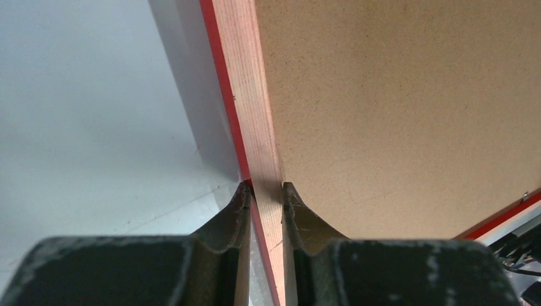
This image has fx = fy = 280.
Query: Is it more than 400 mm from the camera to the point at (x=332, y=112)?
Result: Nope.
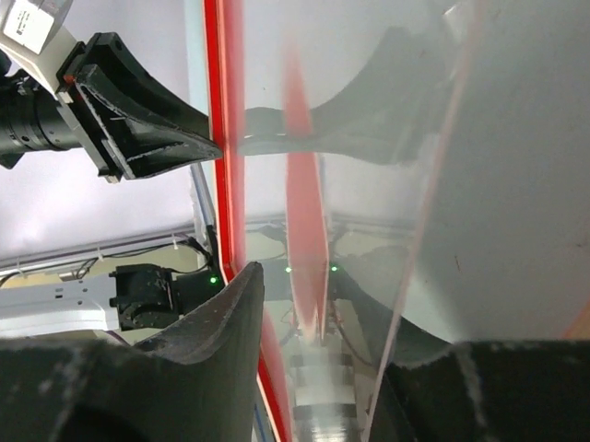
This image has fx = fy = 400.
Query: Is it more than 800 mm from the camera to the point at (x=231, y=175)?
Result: Nope.
